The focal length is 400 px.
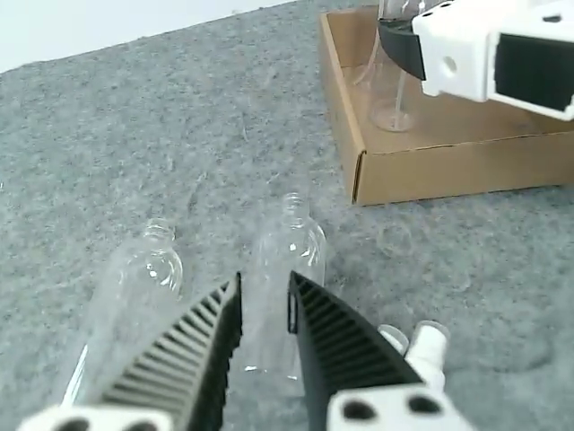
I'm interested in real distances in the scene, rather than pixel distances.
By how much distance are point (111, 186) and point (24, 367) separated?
0.15 m

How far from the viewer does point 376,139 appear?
13.80 inches

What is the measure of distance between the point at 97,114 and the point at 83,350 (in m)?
0.24

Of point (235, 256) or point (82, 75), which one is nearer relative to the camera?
point (235, 256)

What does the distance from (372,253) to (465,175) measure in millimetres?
85

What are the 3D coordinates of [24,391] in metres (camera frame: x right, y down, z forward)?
(-0.156, 0.104, 0.242)

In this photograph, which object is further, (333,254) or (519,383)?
(333,254)

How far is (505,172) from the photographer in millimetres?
281

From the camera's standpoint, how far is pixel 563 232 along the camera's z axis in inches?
10.76

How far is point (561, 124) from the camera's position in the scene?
0.32 meters

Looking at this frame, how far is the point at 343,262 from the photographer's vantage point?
0.27 meters

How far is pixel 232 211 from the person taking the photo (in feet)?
1.01

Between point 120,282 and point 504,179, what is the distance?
276mm

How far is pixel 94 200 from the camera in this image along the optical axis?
325 millimetres

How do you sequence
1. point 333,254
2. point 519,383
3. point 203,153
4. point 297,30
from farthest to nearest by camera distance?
point 297,30 > point 203,153 > point 333,254 > point 519,383

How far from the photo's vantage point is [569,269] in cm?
25.7

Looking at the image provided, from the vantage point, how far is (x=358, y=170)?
0.27 metres

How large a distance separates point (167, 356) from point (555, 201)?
0.979ft

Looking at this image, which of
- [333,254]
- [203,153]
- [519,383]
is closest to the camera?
[519,383]

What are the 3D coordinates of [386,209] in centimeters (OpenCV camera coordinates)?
(7.4, -0.6, 29.6)

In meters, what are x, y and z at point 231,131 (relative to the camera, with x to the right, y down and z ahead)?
(-0.048, -0.077, 0.364)

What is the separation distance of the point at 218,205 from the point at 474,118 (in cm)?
23.5

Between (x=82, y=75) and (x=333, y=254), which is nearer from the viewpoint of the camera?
(x=333, y=254)
